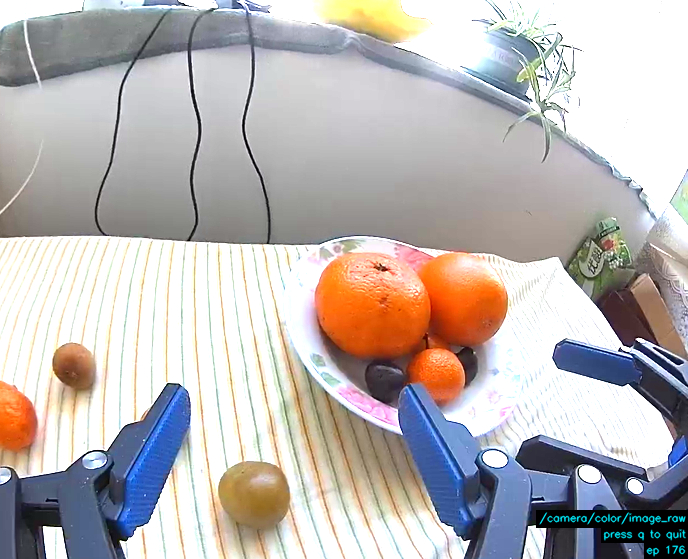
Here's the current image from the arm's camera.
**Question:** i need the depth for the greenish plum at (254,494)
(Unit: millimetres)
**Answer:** Around 127 mm.

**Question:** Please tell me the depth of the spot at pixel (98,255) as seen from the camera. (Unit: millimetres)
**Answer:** Roughly 227 mm from the viewpoint.

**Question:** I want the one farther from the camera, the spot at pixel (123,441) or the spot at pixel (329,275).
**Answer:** Looks like the spot at pixel (329,275).

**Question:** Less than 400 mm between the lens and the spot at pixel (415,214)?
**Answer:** No

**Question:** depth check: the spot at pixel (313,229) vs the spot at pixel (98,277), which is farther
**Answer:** The spot at pixel (313,229) lies farther out.

